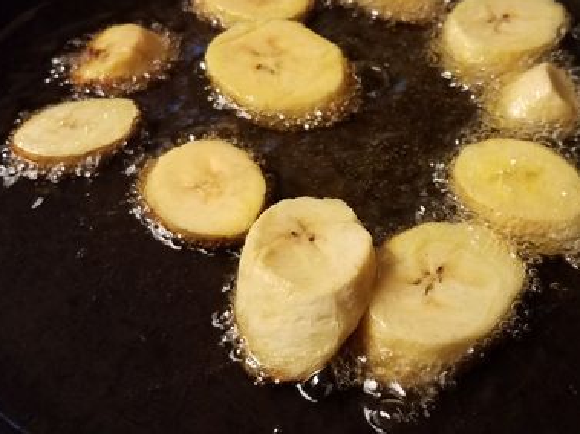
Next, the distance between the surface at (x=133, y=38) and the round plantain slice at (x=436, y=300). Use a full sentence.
The real-world distance between the surface at (x=133, y=38) and the round plantain slice at (x=436, y=300) is approximately 4.8in.
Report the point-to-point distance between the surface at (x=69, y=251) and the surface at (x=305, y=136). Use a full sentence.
The real-world distance between the surface at (x=69, y=251) and the surface at (x=305, y=136) is approximately 2.7in.
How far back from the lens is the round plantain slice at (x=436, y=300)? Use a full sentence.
The round plantain slice at (x=436, y=300) is at a depth of 11.7in.
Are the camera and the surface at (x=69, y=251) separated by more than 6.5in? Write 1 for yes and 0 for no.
1
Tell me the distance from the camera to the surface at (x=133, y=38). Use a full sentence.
As far as I can tell, the surface at (x=133, y=38) is 14.3in from the camera.
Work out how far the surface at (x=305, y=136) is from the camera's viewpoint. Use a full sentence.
The scene depth at the surface at (x=305, y=136) is 13.8in.
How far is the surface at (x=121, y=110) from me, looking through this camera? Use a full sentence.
The surface at (x=121, y=110) appears at a camera distance of 13.8in.
